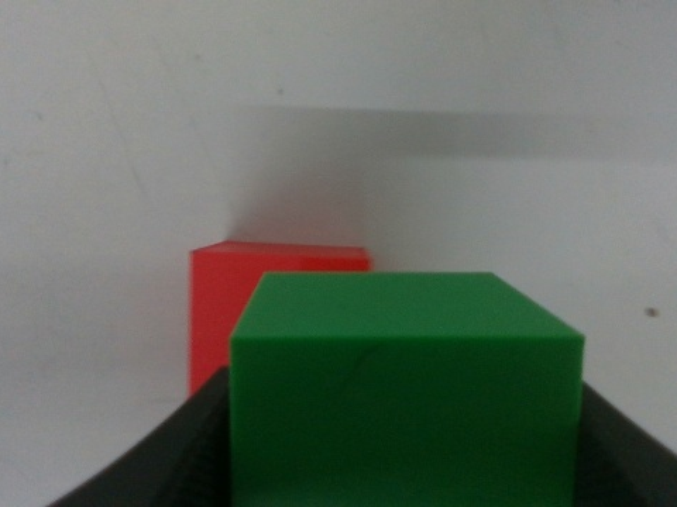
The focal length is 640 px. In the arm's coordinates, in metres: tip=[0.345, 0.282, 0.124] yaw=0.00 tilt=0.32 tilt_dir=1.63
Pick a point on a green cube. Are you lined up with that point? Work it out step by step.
Green cube: at (404, 383)
Spot straight below the gripper: (388, 422)
Error right in the image: about 0.001 m
Error up in the image: about 0.013 m
Image right, in the arm's axes = (cos(yaw), sin(yaw)) = (cos(0.00), sin(0.00)) = (1.000, 0.000)
Image up, in the arm's axes = (-sin(yaw), cos(yaw)) = (0.000, 1.000)
Move = error right * image right + error up * image up = 0.001 * (1.000, 0.000) + 0.013 * (0.000, 1.000) = (0.001, 0.013) m
Goal = tip + move = (0.345, 0.282) + (0.001, 0.013) = (0.346, 0.295) m
Length of the move = sqrt(0.001^2 + 0.013^2) = 0.013 m
Lined up (within 0.02 m)? 0.013 < 0.02, so yes
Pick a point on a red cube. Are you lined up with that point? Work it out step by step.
Red cube: at (216, 307)
Spot straight below the gripper: (388, 422)
Error right in the image: about -0.050 m
Error up in the image: about 0.012 m
Image right, in the arm's axes = (cos(yaw), sin(yaw)) = (cos(0.00), sin(0.00)) = (1.000, 0.000)
Image up, in the arm's axes = (-sin(yaw), cos(yaw)) = (0.000, 1.000)
Move = error right * image right + error up * image up = -0.050 * (1.000, 0.000) + 0.012 * (0.000, 1.000) = (-0.050, 0.012) m
Goal = tip + move = (0.345, 0.282) + (-0.050, 0.012) = (0.295, 0.294) m
Length of the move = sqrt((-0.050)^2 + 0.012^2) = 0.051 m
Lined up (within 0.02 m)? 0.051 >= 0.02, so no
